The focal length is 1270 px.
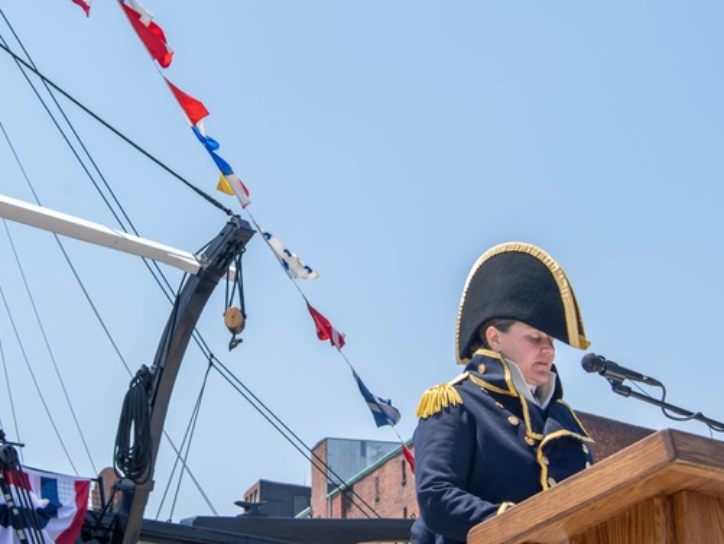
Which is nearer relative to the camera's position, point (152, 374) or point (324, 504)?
point (152, 374)

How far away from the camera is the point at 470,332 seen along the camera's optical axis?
335 cm

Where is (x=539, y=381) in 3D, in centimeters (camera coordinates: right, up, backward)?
(45, -28, -325)

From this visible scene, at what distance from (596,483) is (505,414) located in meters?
0.97

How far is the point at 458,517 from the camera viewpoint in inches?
112

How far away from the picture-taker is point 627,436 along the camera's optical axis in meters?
32.2

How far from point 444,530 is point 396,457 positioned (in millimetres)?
32612

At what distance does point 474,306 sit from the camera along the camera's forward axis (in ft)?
10.9

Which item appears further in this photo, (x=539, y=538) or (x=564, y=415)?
(x=564, y=415)

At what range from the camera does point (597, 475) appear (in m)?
2.18

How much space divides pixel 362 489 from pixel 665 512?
36.3 metres

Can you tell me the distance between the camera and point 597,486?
2164mm

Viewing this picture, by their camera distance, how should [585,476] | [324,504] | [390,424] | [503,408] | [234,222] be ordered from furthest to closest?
1. [324,504]
2. [390,424]
3. [234,222]
4. [503,408]
5. [585,476]

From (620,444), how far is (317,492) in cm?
1177

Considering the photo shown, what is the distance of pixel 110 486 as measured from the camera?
7355 mm

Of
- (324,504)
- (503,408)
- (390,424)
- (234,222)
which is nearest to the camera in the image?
(503,408)

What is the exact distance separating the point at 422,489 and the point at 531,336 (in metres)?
0.50

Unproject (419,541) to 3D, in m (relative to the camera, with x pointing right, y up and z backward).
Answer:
(0.14, -0.67, -3.20)

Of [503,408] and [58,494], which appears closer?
[503,408]

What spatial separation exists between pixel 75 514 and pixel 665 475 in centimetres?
552

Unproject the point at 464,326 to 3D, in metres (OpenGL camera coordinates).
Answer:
(0.27, -0.14, -3.37)

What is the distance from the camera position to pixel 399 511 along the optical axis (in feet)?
112

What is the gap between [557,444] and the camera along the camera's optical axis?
3.14 meters
